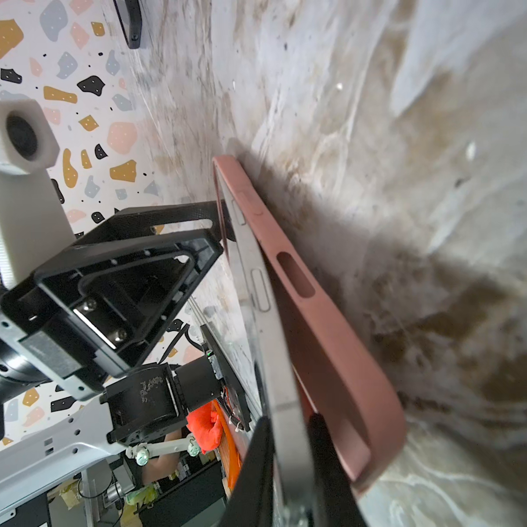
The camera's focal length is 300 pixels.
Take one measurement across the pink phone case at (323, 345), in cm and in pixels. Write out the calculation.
True size ≈ 13.6 cm
Opposite edges: (224, 156), (387, 465)
Size in the image = √((387 - 224)² + (465 - 156)²) = 349 px
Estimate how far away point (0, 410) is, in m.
0.213
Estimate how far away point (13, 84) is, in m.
0.507
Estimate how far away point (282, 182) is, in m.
0.122
